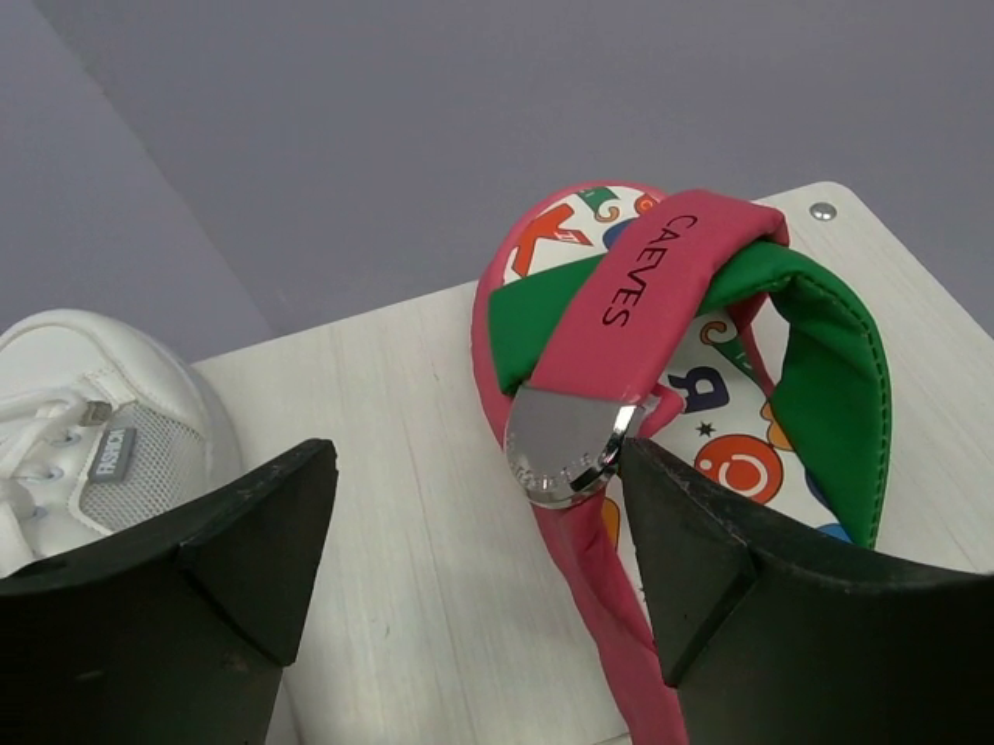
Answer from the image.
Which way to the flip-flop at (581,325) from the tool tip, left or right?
right

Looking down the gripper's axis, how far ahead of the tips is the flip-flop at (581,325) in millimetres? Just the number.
47

